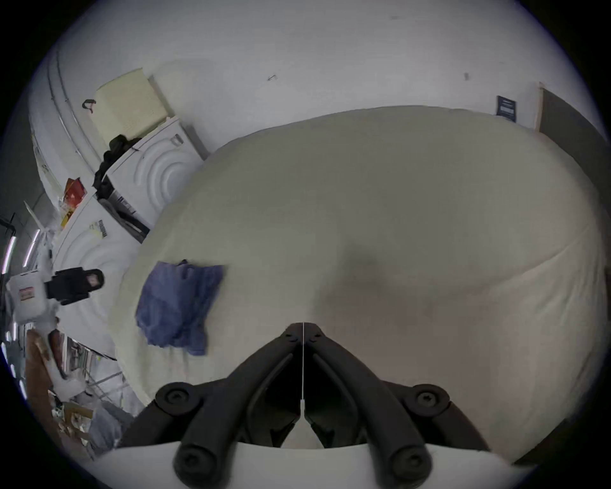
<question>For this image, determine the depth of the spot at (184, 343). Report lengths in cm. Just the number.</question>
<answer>22.2</answer>
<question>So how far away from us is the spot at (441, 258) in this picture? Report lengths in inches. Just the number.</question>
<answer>7.2</answer>
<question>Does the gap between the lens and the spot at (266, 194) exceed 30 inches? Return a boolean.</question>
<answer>false</answer>
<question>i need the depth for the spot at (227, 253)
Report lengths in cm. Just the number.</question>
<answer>31.0</answer>
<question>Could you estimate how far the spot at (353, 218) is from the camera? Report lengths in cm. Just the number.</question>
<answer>26.5</answer>
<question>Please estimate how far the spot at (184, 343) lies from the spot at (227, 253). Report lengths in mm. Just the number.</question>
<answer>176</answer>
